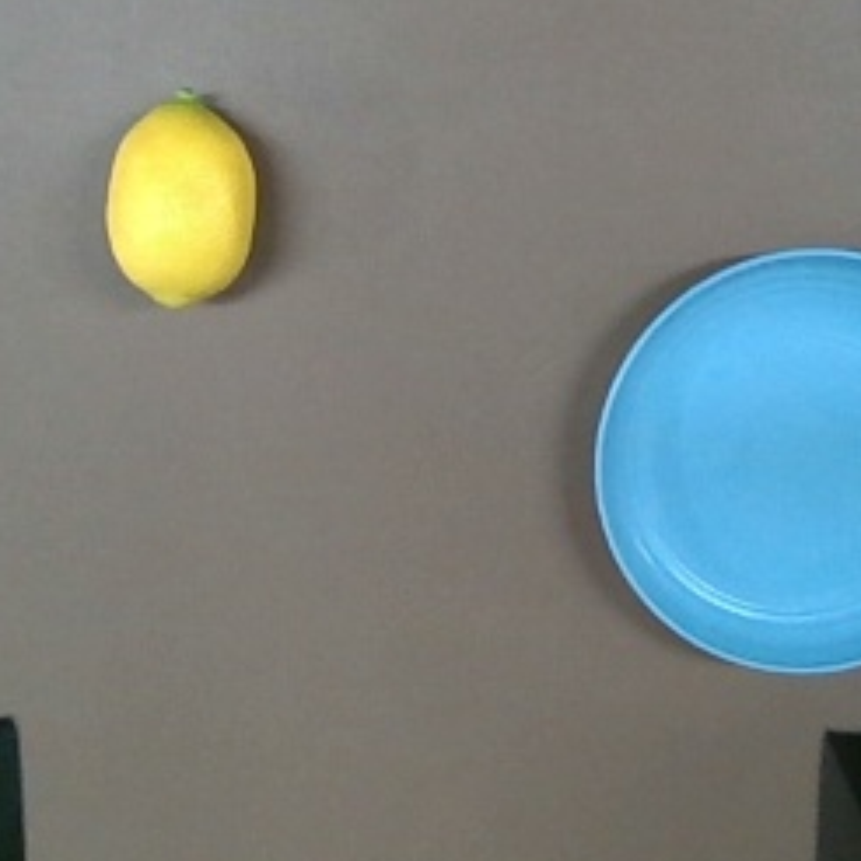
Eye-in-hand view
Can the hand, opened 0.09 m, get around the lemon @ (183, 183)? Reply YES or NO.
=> YES.
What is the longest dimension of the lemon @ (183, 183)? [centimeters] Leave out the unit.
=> 9.2
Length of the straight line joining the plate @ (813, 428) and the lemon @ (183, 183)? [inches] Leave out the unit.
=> 12.0
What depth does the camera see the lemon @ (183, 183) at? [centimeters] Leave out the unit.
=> 56.5
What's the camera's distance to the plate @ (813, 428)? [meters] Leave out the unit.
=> 0.633
